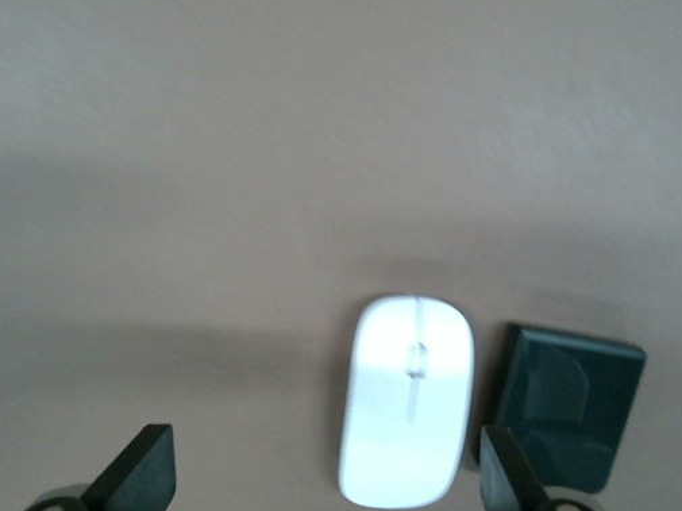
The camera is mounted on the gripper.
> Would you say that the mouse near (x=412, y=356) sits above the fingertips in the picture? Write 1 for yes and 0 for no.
1.
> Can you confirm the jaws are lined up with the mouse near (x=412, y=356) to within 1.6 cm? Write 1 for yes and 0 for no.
0
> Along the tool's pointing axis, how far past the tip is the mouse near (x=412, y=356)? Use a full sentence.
In the pointing direction, the distance still to close between the jaws and the mouse near (x=412, y=356) is 7.2 cm.
